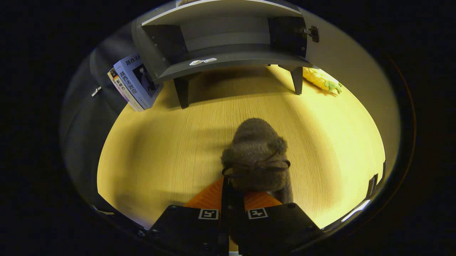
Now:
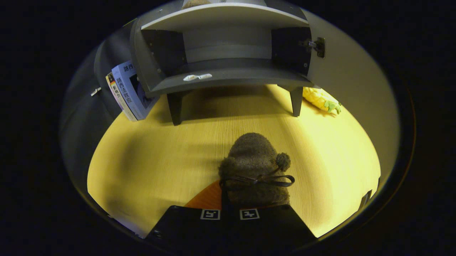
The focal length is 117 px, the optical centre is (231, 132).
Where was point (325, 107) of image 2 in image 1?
[326, 87]
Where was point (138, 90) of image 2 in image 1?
[142, 81]
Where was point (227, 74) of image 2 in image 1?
[230, 57]
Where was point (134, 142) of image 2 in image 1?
[142, 131]
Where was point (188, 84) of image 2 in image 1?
[194, 67]
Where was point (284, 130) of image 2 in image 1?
[288, 107]
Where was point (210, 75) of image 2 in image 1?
[214, 59]
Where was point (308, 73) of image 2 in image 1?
[306, 55]
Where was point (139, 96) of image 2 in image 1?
[143, 86]
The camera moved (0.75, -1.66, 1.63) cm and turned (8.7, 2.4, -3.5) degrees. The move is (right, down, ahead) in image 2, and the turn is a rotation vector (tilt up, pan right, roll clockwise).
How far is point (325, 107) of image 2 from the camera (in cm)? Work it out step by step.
In image 1: (326, 87)
Lens distortion: too large to triangulate
Depth: about 26.2 cm
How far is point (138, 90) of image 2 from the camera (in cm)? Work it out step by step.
In image 1: (142, 81)
Lens distortion: too large to triangulate
Depth: about 27.7 cm
